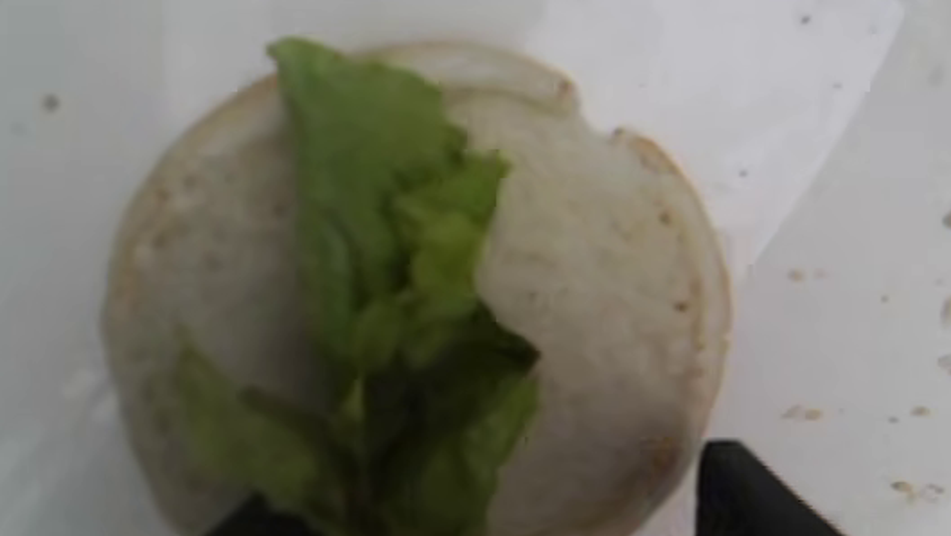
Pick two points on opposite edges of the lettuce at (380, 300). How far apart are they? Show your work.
True size ≈ 5.8 cm
Edges: (314, 529), (441, 96)
Apparent size = √((441 - 314)² + (529 - 96)²) = 451 px
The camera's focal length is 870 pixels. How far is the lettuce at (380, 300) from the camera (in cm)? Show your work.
Depth = focal length · true size / apparent size = 870 · 5.8 / 451 = 11.2 cm
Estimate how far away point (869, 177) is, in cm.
14.3
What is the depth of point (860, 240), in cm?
14.6
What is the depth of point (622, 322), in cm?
13.2
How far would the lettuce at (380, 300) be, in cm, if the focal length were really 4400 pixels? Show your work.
Depth = focal length · true size / apparent size = 4400 · 5.8 / 451 = 56.6 cm
